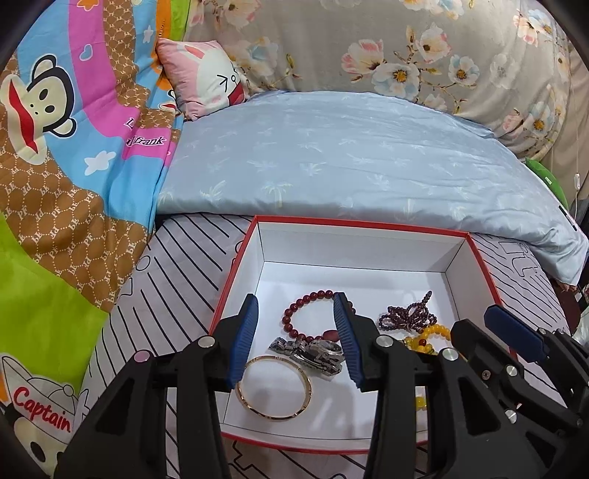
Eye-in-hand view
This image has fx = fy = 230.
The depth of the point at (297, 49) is 68.4 cm.
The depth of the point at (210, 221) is 30.2 cm.
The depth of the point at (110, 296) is 23.8 cm.
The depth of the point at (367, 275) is 23.7 cm.
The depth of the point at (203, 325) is 19.3 cm.
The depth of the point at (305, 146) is 40.5 cm.
